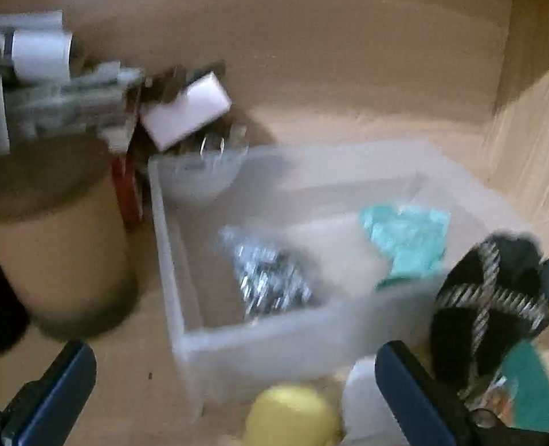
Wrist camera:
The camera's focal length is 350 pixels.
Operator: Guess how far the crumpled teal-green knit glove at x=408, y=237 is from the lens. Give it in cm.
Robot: About 25.7 centimeters.
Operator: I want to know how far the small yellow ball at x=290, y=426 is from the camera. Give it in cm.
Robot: About 14.0 centimeters.
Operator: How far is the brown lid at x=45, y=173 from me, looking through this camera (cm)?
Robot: About 15.1 centimeters.
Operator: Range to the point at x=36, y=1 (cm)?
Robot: About 22.2 centimeters.
